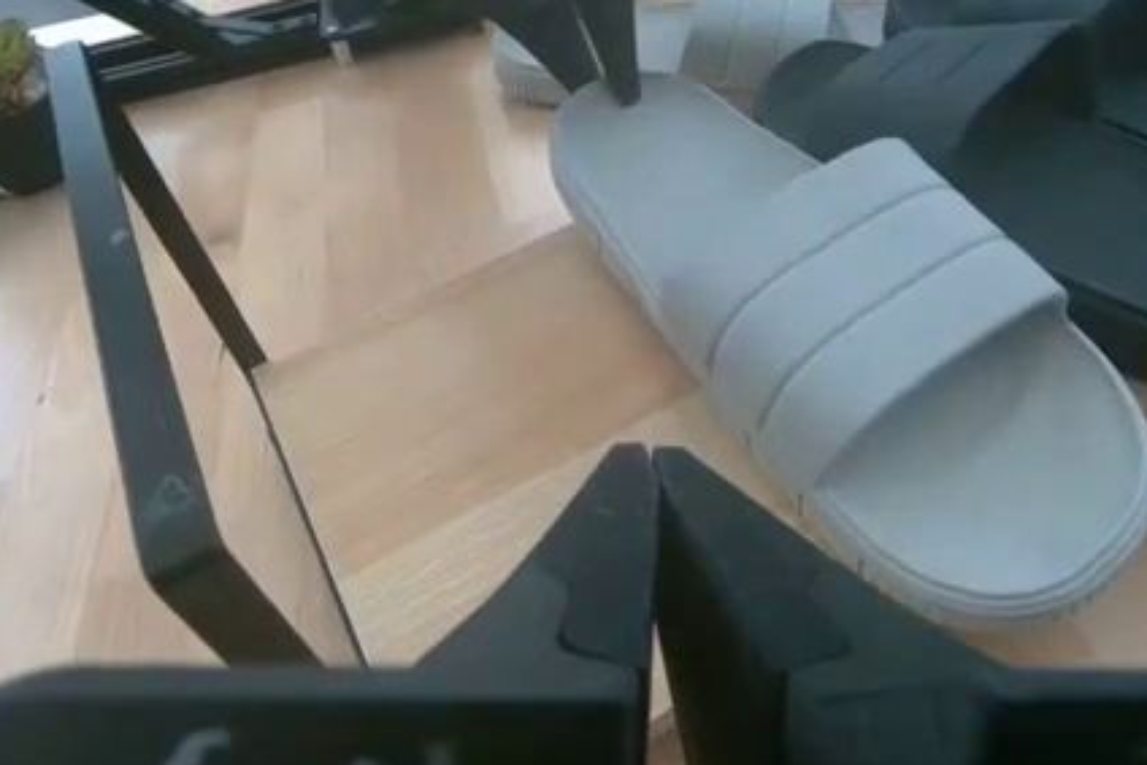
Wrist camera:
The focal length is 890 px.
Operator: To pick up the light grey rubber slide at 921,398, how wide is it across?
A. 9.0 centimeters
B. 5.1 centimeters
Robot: A.
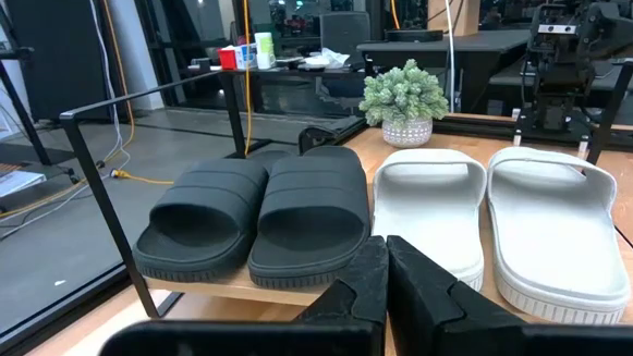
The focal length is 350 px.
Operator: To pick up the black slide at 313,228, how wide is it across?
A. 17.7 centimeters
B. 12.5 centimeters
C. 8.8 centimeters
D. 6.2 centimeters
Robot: C.
